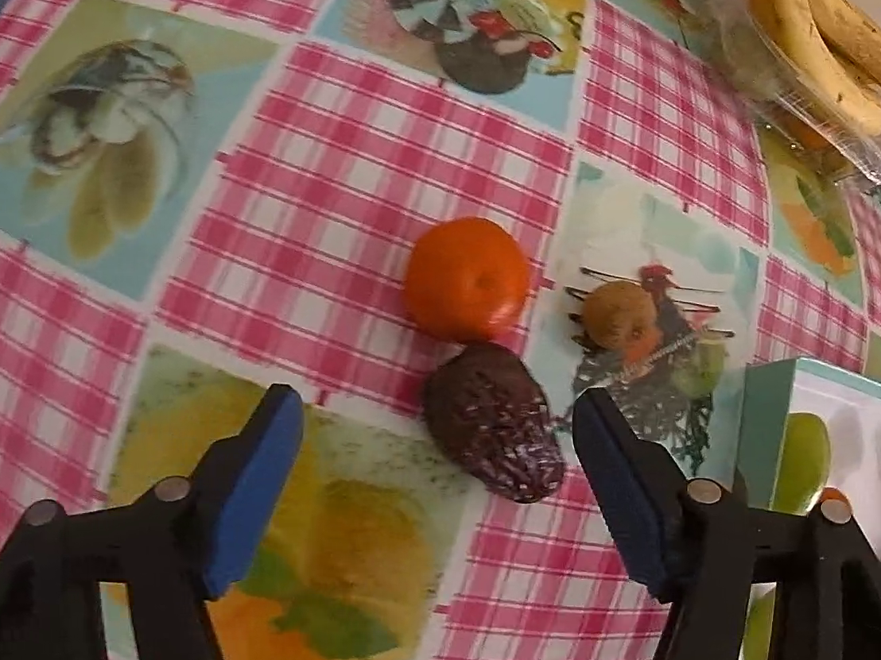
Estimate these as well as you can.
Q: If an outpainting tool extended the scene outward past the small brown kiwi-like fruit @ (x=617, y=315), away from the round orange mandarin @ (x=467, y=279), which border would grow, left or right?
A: right
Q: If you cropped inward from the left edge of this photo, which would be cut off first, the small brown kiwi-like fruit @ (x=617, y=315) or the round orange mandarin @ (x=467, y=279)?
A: the round orange mandarin
